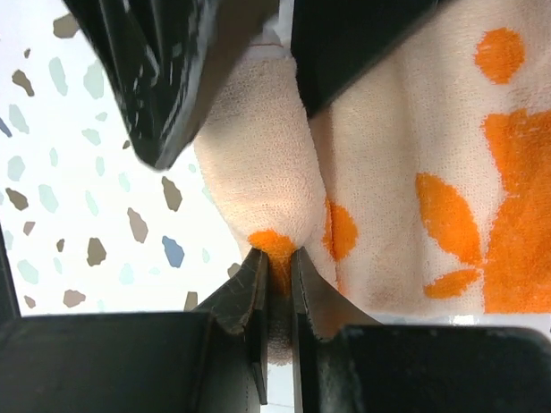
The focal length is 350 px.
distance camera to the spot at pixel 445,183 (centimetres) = 13.0
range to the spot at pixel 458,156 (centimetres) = 12.8
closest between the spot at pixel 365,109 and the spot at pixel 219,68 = spot at pixel 219,68
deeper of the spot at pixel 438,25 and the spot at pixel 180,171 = spot at pixel 180,171
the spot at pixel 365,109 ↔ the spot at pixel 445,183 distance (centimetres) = 4.2
